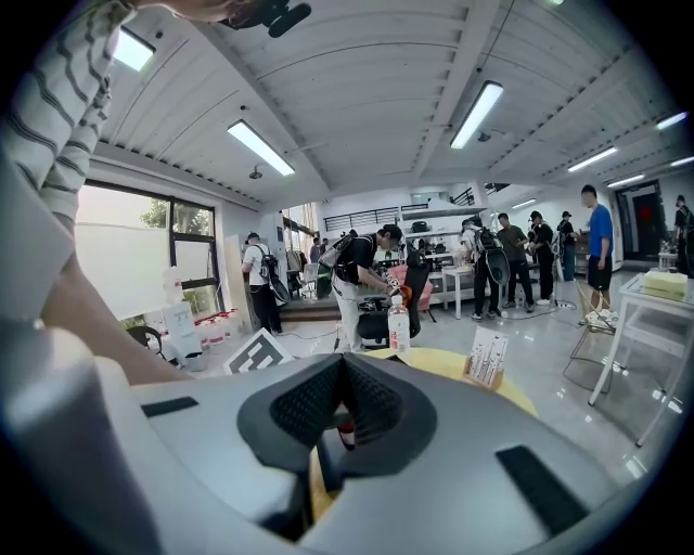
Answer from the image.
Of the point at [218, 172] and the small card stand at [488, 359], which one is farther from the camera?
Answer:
the point at [218, 172]
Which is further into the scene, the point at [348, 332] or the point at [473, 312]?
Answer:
the point at [473, 312]
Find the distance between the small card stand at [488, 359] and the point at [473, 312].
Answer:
about 2.61 meters
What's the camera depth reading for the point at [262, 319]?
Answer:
about 2.48 meters
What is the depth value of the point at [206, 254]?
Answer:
about 2.64 meters
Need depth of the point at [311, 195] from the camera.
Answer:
about 3.44 meters
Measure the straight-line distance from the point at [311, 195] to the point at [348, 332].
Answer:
about 3.08 meters
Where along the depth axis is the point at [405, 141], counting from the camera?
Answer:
about 2.11 meters
